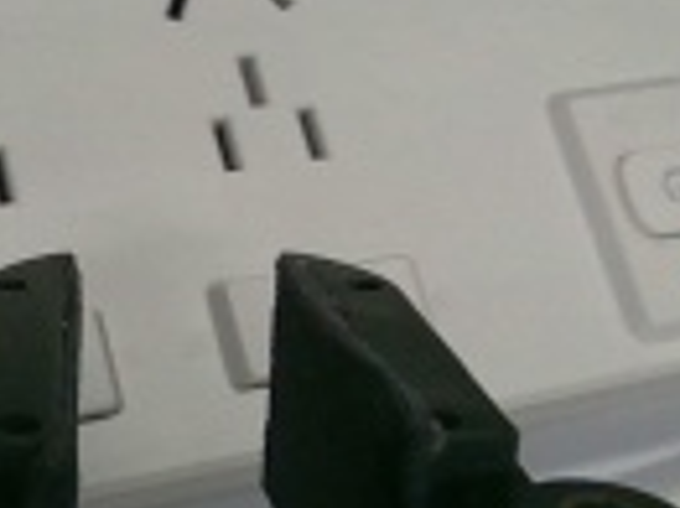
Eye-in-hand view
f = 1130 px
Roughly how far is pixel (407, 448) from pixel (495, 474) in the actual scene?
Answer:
0.006 meters
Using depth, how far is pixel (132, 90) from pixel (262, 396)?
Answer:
0.045 meters
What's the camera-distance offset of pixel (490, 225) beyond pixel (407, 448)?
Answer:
0.089 meters
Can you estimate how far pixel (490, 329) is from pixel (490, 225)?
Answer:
0.015 meters
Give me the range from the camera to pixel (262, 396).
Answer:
0.143 meters
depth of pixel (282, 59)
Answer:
0.163 meters
